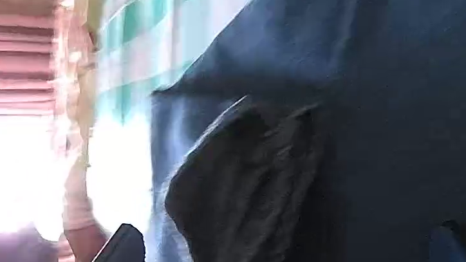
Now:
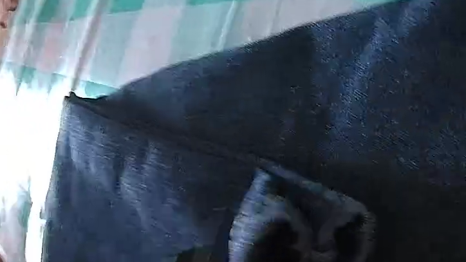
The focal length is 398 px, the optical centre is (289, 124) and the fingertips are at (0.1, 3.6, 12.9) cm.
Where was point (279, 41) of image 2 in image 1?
out of view
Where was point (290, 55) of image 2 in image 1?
out of view
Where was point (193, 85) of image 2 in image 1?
[269, 5]
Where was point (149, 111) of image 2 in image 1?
[237, 49]
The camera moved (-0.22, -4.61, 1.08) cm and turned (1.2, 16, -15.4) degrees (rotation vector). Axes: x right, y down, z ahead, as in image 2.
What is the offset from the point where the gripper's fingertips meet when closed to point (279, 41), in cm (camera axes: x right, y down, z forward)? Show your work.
Same point in image 1: out of view, so can't triangulate
Depth by eye: about 15.2 cm
Right of the camera = (x - centre x) * depth / focal length = (279 - 289) * 15.2 / 398 = -0.4 cm
Down from the camera = (y - centre y) * depth / focal length = (41 - 124) * 15.2 / 398 = -3.2 cm
Offset = (right, down, depth) - fingertips = (-0.4, -3.2, 15.2) - (0.1, 3.6, 12.9) = (-0.5, -6.8, 2.3) cm
Would the fingertips close on that exact spot? no
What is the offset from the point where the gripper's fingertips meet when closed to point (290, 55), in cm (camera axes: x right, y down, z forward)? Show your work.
Same point in image 1: out of view, so can't triangulate
Depth by eye: about 14.8 cm
Right of the camera = (x - centre x) * depth / focal length = (290 - 289) * 14.8 / 398 = 0.0 cm
Down from the camera = (y - centre y) * depth / focal length = (55 - 124) * 14.8 / 398 = -2.6 cm
Offset = (right, down, depth) - fingertips = (0.0, -2.6, 14.8) - (0.1, 3.6, 12.9) = (-0.1, -6.2, 1.9) cm
Would the fingertips close on that exact spot? no
